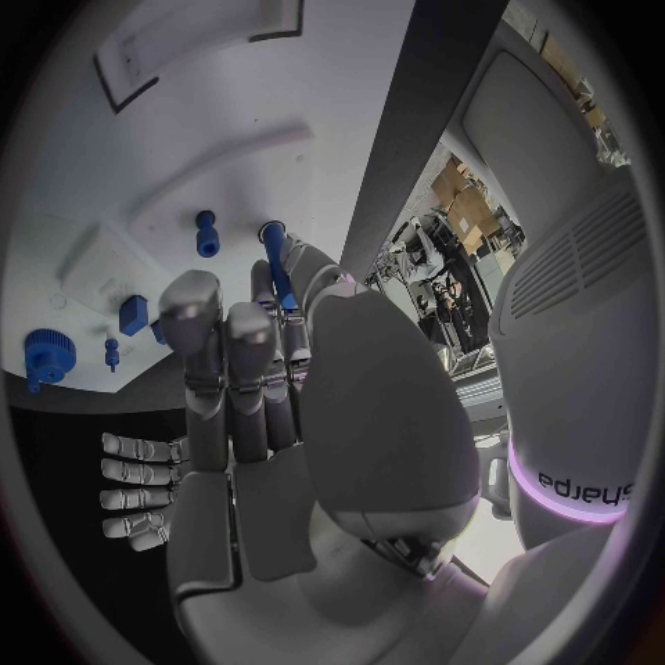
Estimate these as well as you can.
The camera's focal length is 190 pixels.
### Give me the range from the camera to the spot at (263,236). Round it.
12 centimeters

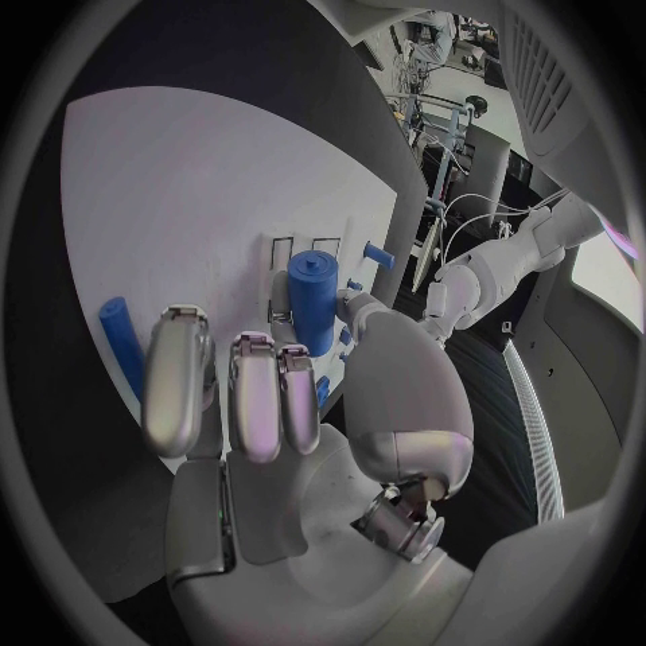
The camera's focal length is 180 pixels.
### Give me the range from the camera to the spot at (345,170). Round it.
16 centimeters

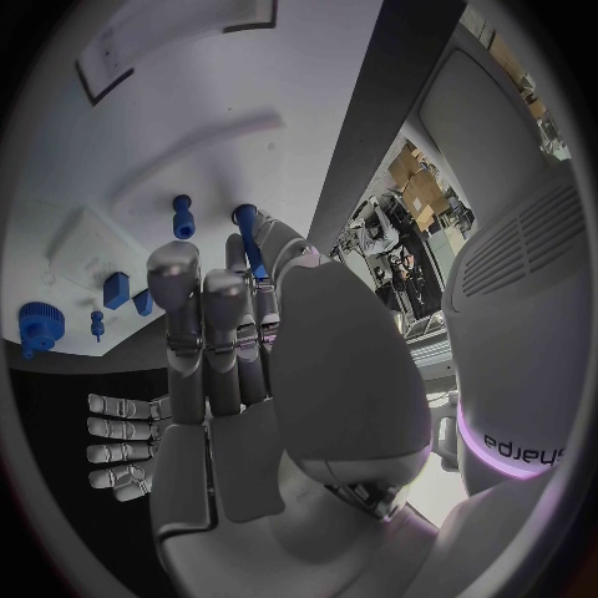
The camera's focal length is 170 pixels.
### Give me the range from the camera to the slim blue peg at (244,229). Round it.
11 centimeters

